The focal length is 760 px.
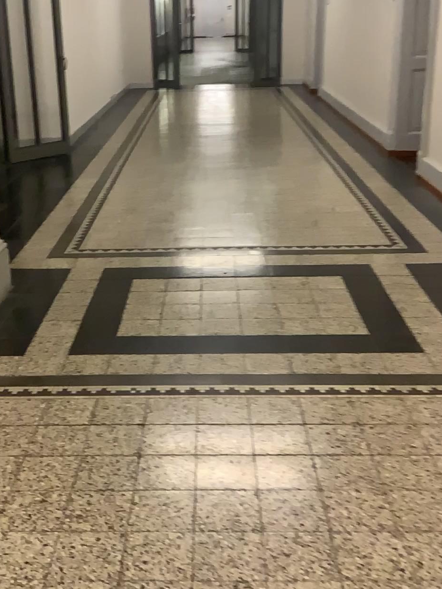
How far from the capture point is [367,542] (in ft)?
7.47

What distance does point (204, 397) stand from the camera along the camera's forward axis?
3.10m

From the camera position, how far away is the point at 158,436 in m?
2.82

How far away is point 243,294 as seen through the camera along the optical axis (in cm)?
413

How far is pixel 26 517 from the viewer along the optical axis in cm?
237

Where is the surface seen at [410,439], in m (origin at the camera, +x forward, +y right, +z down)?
(2.79, 0.67, 0.51)

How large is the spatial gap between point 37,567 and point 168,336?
5.23 ft

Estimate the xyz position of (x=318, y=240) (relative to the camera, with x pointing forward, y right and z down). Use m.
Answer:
(4.94, 0.63, -0.35)

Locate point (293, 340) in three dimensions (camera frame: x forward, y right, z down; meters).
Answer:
(3.59, 0.34, 0.21)

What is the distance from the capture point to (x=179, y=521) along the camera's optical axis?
7.73ft

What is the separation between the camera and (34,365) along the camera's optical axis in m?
3.36

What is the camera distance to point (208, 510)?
2.41 metres

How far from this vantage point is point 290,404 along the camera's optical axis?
9.98 ft
